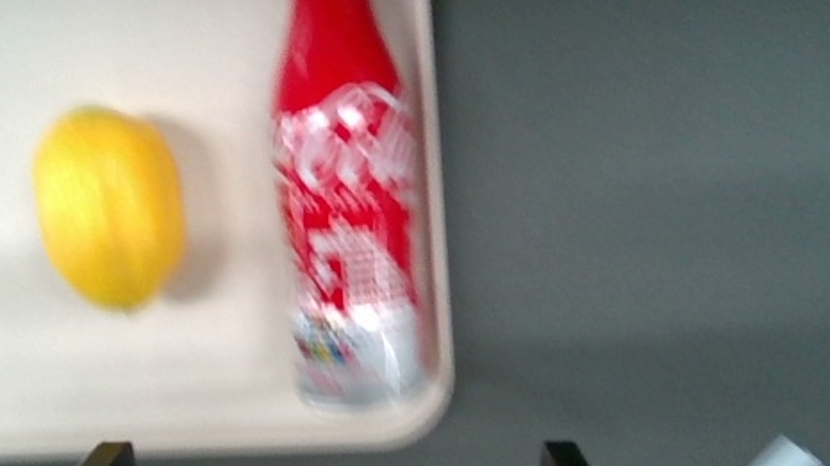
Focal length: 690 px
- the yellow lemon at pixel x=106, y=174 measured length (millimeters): 76
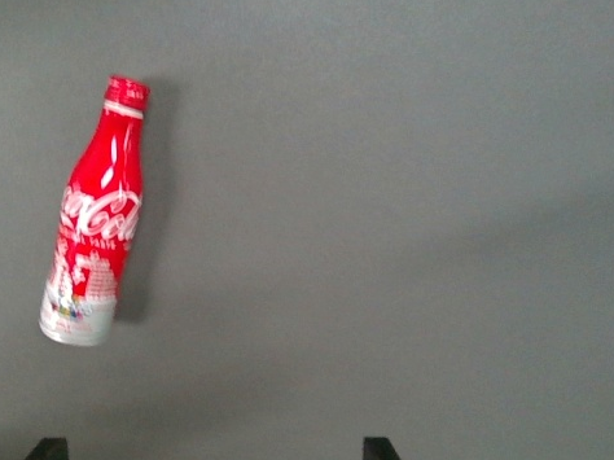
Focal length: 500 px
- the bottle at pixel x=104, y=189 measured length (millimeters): 183
